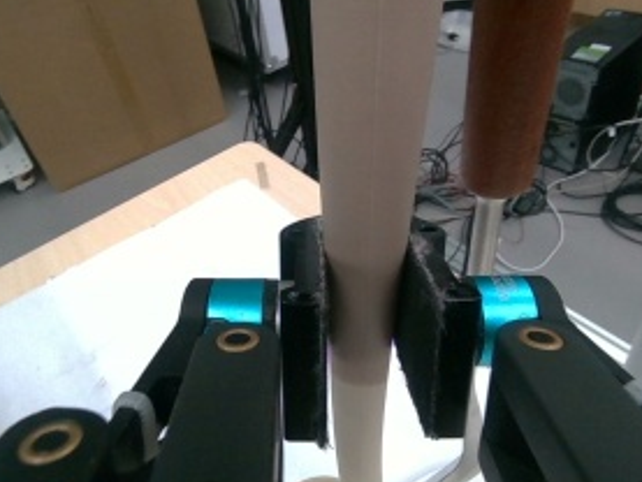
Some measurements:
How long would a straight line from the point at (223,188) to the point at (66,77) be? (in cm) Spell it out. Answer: one hundred thirty-six centimetres
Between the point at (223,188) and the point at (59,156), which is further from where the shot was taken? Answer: the point at (59,156)
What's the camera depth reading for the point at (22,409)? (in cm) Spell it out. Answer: forty-four centimetres
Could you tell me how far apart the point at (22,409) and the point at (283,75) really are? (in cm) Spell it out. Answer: one hundred ninety-eight centimetres
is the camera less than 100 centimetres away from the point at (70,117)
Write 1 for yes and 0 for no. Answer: 0
